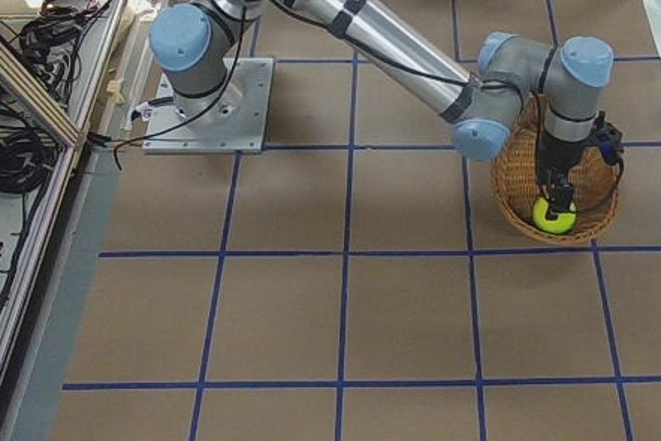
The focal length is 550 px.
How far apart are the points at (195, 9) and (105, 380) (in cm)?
68.5
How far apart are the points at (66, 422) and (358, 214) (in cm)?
60.5
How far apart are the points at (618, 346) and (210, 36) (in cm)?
93.7
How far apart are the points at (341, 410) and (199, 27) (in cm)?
73.2
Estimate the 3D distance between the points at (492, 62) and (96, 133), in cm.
184.0
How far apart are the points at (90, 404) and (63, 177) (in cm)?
124.5
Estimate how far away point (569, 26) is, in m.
1.351
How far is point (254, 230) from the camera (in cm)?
108.9
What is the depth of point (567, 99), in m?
0.827
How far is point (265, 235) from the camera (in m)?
1.086
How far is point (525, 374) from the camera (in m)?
0.953
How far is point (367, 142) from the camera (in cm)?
118.9
